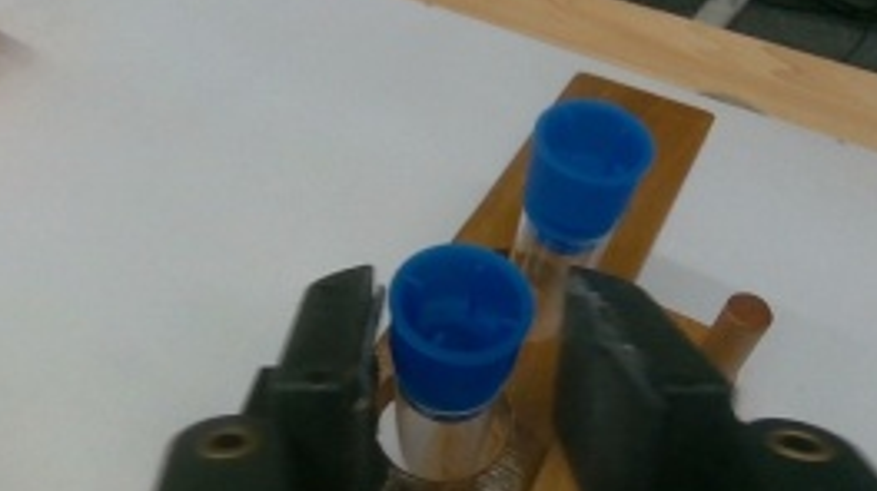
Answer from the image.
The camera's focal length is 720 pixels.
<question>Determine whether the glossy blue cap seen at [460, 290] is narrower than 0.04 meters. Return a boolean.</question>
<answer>True</answer>
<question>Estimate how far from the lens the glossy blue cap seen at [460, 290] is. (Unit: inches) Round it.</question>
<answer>It's roughly 3 inches from the lens.</answer>
